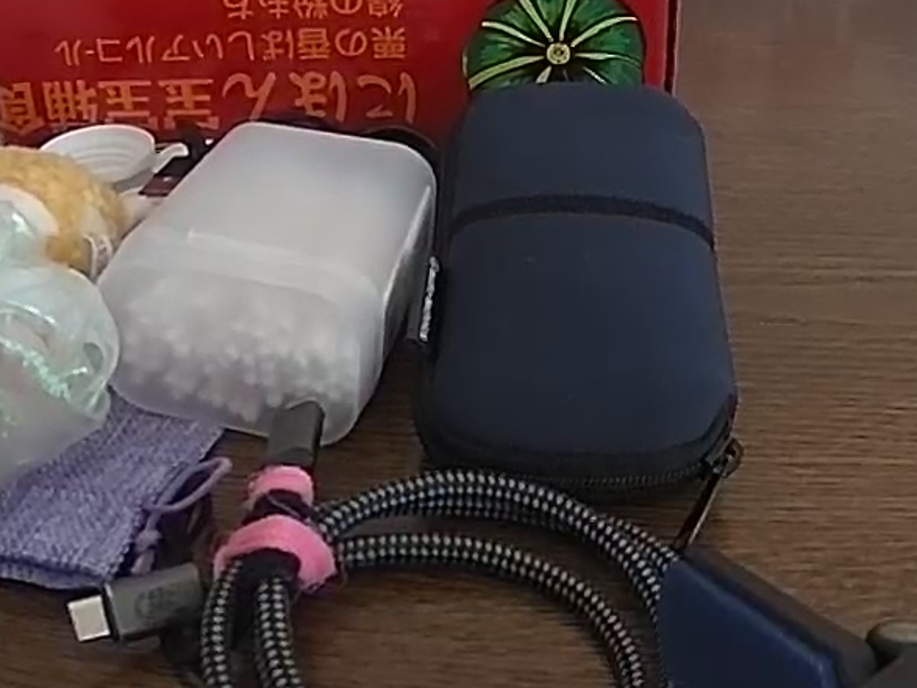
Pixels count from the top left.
To get the translucent box near 285,282 over to the navy case near 574,282, would it have to go right or left in the image?
1: left 2: right
Answer:
2
Taking the navy case near 574,282 as the reference point, is the open red cardboard box near 222,63 to the right or to the left in the picture?
1: left 2: right
Answer:
1
Imagine the robot picked up the open red cardboard box near 222,63 and placed it at the navy case near 574,282. Would it have moved the object closer to the camera or farther from the camera?
1: closer 2: farther
Answer:
1
i need to know: does the open red cardboard box near 222,63 go farther from the camera or closer to the camera when it's moved to the translucent box near 285,282?
1: farther 2: closer
Answer:
2
Moving the navy case near 574,282 toward the open red cardboard box near 222,63: up or down, as seen in the picture?
1: down 2: up
Answer:
2
Does the navy case near 574,282 come in narrower than 30 millimeters?
1: No 2: Yes
Answer:
1
I need the image direction: is the open red cardboard box near 222,63 up or down from the translucent box near 285,282 in this shot?
1: up 2: down
Answer:
1
